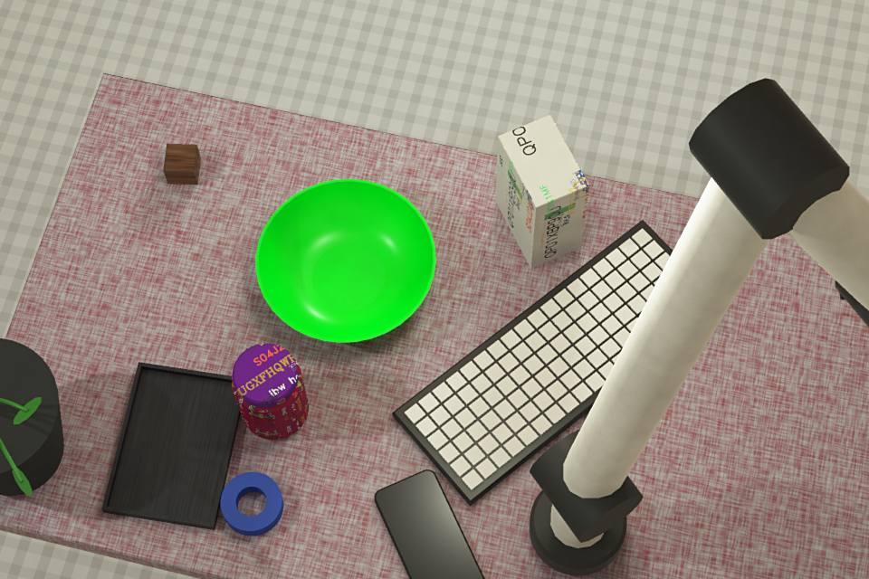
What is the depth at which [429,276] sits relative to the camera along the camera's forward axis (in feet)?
6.24

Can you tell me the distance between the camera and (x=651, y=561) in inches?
71.63

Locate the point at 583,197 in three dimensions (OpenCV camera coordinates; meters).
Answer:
(0.156, -0.096, 1.846)

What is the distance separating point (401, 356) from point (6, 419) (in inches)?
16.75

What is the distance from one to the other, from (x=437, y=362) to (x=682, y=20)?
109.3 cm

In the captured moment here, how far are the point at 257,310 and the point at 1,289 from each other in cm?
82.3

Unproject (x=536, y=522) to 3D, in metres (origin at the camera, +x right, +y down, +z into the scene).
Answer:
(0.104, 0.238, 1.802)

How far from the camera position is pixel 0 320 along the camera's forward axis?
8.557ft

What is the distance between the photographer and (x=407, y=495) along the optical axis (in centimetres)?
184.4

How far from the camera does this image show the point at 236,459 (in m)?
1.87

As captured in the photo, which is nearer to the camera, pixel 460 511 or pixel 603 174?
pixel 460 511

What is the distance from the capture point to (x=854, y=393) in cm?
189.0

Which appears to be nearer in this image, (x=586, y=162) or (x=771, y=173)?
(x=771, y=173)

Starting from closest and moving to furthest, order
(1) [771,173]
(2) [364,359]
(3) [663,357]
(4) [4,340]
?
(1) [771,173] → (3) [663,357] → (4) [4,340] → (2) [364,359]

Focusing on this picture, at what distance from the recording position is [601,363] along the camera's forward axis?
1.89m

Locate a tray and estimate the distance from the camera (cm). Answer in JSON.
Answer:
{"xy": [174, 447], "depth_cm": 187.5}

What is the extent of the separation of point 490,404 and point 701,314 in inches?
22.01

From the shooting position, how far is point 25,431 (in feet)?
5.73

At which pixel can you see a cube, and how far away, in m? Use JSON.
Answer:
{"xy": [182, 164], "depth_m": 1.976}
